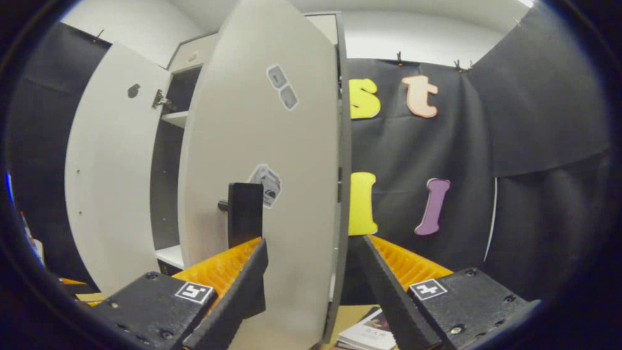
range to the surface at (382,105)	83.3cm
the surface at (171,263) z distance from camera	40.2cm
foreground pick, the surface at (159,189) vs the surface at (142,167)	the surface at (142,167)
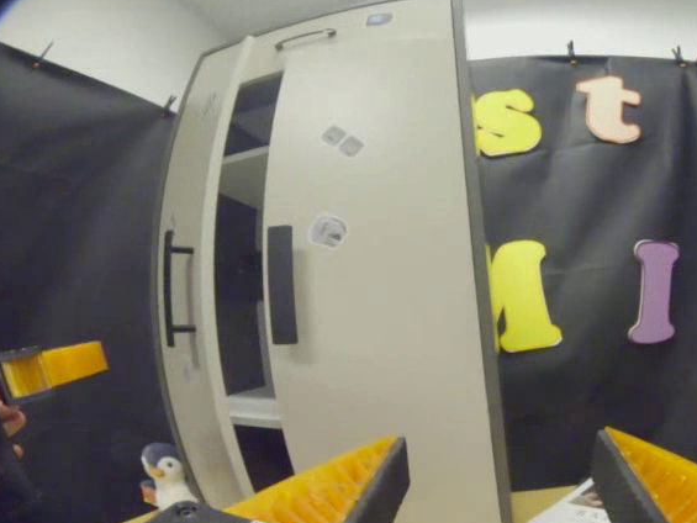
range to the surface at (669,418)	66.0cm
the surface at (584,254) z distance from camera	80.2cm
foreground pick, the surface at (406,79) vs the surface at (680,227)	the surface at (406,79)
